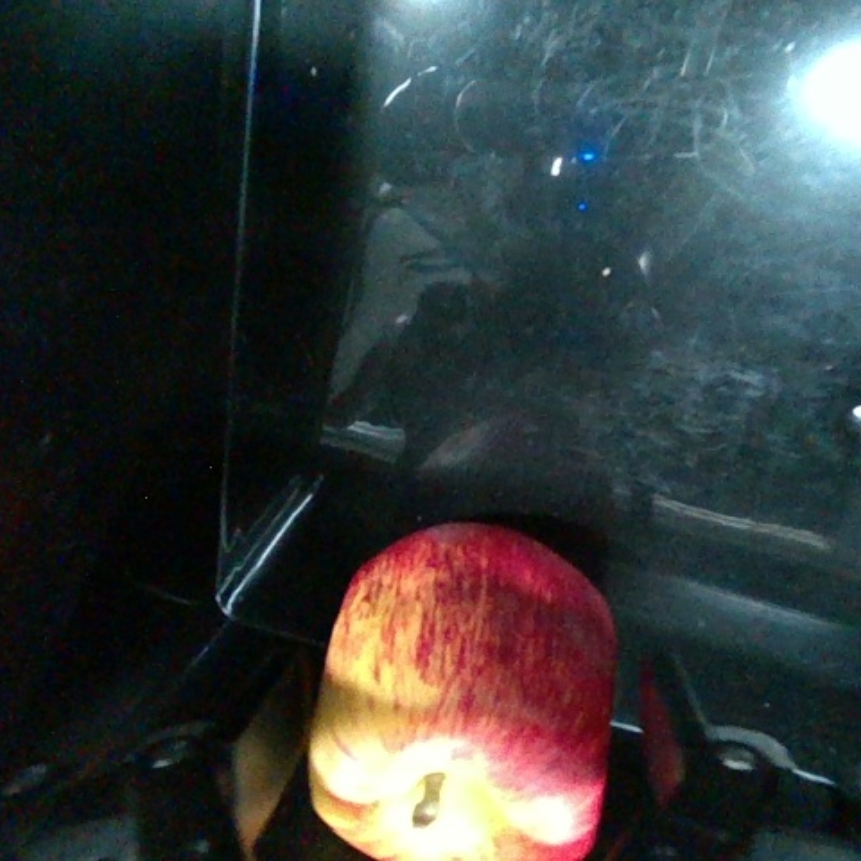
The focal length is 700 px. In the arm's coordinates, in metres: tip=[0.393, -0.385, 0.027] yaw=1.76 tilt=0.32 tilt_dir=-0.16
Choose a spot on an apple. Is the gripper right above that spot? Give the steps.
Apple: pixel (461, 725)
Going straight down, the gripper lands at: (473, 701)
Error right in the image ~ 0.004 m
Error up in the image ~ 0.023 m, ignoring height (the point only appears below the landing spot because of the viewpoint)
Image right, in the arm's axes = (cos(yaw), sin(yaw)) = (cos(1.76), sin(1.76)) = (-0.188, 0.982)
Image up, in the arm's axes = (-sin(yaw), cos(yaw)) = (-0.982, -0.188)
Move = error right * image right + error up * image up = 0.004 * (-0.188, 0.982) + 0.023 * (-0.982, -0.188) = (-0.023, 0.000) m
New position = tip + move = (0.393, -0.385) + (-0.023, 0.000) = (0.370, -0.385) m
Distance to move = sqrt((-0.023)**2 + 0.000**2) = 0.023 m
Lined up (within 0.02 m)? 0.023 >= 0.02, so no
